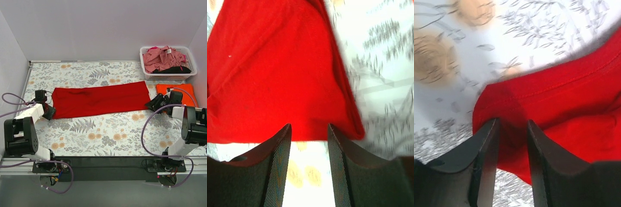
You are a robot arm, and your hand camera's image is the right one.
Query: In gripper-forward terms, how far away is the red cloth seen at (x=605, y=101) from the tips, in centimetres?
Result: 1.8 centimetres
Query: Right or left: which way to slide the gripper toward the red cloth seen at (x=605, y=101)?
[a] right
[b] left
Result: a
